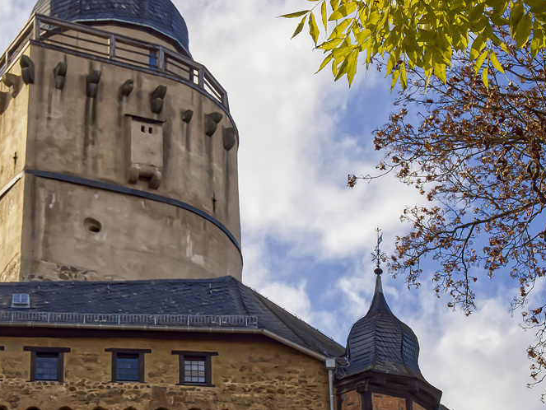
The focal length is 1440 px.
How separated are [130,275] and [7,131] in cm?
570

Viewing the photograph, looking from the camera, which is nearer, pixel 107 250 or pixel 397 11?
pixel 397 11

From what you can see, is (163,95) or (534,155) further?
(163,95)

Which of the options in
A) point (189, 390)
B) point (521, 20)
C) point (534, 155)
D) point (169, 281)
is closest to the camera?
point (521, 20)

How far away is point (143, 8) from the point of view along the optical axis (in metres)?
44.0

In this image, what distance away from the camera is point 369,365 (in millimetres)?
26865

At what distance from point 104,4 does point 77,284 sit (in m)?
15.5

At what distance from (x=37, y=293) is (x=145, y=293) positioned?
226cm

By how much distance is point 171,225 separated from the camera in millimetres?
38465

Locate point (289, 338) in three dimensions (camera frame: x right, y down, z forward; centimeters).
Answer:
(31, 256, 2767)

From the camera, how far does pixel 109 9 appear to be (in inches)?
1712

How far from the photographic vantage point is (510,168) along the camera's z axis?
1066 centimetres

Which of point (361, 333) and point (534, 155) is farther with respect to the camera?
point (361, 333)

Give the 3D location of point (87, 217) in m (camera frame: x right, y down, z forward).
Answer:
(-4.80, 0.33, 37.24)

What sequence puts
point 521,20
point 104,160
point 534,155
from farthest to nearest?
point 104,160
point 534,155
point 521,20

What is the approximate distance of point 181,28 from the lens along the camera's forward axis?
44.9 m

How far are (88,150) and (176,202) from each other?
2741 mm

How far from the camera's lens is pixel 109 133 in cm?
3893

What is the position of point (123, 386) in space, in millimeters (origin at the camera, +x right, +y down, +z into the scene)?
(-2750, 3350, 26561)

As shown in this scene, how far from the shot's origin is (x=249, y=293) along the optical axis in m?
31.3

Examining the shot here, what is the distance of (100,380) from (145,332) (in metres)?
1.30

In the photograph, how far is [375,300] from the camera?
29.2m

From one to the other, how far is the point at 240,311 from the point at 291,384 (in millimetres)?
2284
